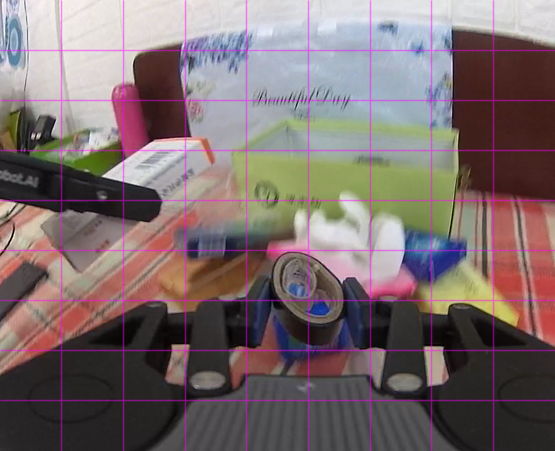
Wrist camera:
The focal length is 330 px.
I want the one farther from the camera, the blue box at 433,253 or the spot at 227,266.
spot at 227,266
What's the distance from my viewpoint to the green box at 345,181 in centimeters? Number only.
36.7
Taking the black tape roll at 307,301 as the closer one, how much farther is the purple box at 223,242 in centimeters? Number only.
19.0
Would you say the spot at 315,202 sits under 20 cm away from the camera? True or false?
False
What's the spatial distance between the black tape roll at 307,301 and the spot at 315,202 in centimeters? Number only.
28.1
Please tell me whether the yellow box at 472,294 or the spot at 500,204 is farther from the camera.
spot at 500,204
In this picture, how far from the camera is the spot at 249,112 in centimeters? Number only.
56.9
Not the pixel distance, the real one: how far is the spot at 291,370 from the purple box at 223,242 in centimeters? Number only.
13.7
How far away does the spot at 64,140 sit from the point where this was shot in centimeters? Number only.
79.3
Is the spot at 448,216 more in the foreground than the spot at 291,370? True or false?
False
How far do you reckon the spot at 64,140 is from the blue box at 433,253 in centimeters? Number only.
94.4
